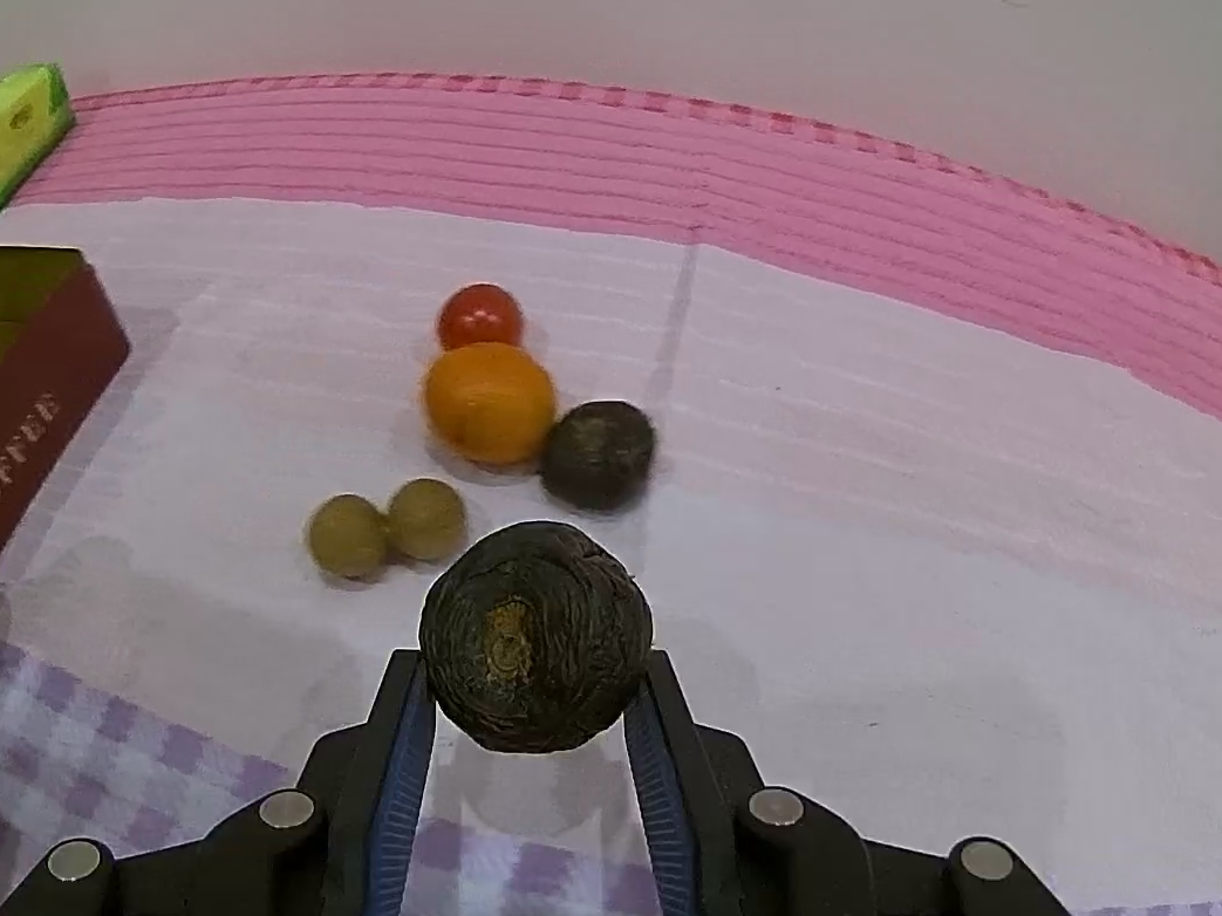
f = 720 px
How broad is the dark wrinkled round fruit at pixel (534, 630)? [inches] It measures about 1.4 inches.
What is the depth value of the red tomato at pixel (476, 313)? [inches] Roughly 9.5 inches.
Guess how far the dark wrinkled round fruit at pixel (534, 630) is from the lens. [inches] Roughly 4.3 inches.
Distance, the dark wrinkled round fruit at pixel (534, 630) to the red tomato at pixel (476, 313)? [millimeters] Close to 156 millimeters.
